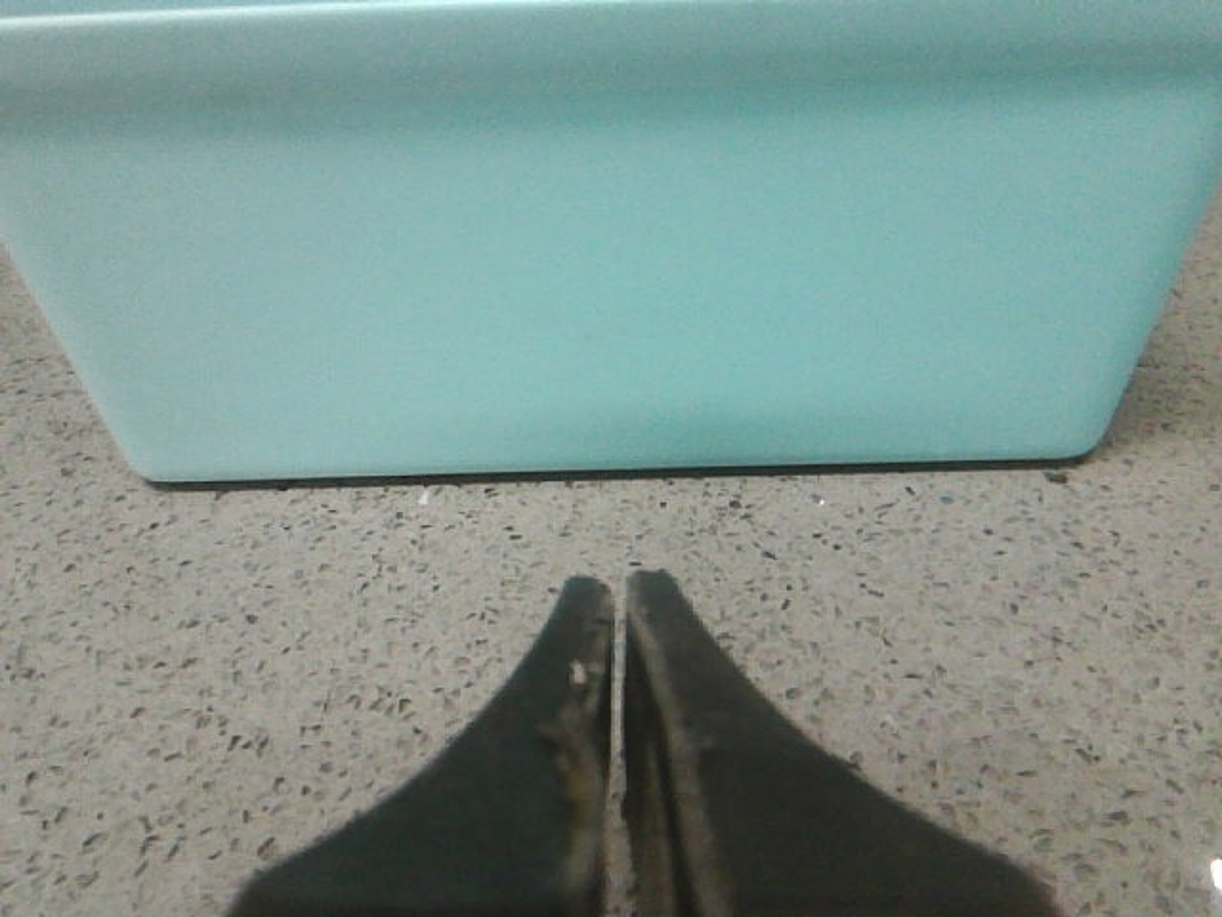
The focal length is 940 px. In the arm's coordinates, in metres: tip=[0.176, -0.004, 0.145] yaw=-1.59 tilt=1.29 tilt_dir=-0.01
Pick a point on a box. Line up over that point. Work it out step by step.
Box: pixel (611, 251)
Going straight down, the gripper lands at: (602, 879)
Error right in the image ≈ -0.001 m
Error up in the image ≈ 0.089 m
Image right, in the arm's axes = (cos(yaw), sin(yaw)) = (cos(-1.59), sin(-1.59)) = (-0.019, -1.000)
Image up, in the arm's axes = (-sin(yaw), cos(yaw)) = (1.000, -0.019)
Move = error right × image right + error up × image up = -0.001 × (-0.019, -1.000) + 0.089 × (1.000, -0.019) = (0.089, -0.001) m
New position = tip + move = (0.176, -0.004) + (0.089, -0.001) = (0.265, -0.005) m
Length of the move = √(0.089² + (-0.001)²) = 0.089 m
Lined up already (within 0.02 m)? 0.089 ≥ 0.02, so no
